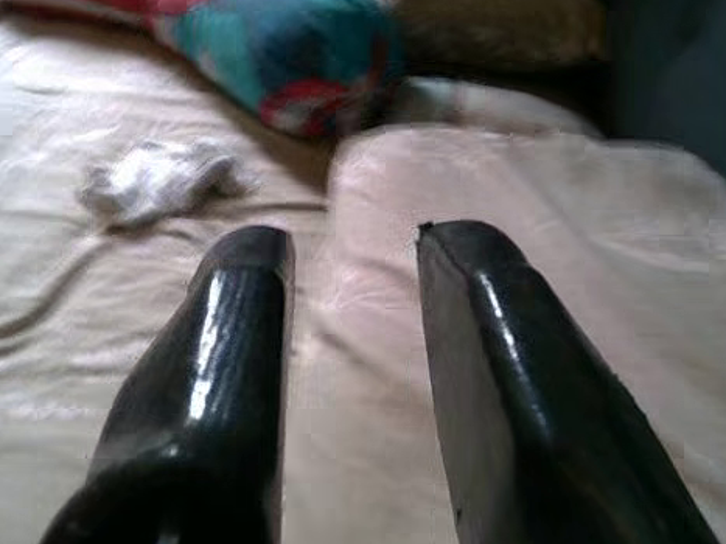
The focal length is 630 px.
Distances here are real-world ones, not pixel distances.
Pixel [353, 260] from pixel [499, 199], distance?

about 15.7 cm

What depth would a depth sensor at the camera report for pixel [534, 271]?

about 8.2 cm

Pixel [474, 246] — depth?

about 8.5 cm

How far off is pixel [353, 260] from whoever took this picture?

about 47.7 cm

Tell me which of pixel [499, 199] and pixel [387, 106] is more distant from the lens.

pixel [387, 106]

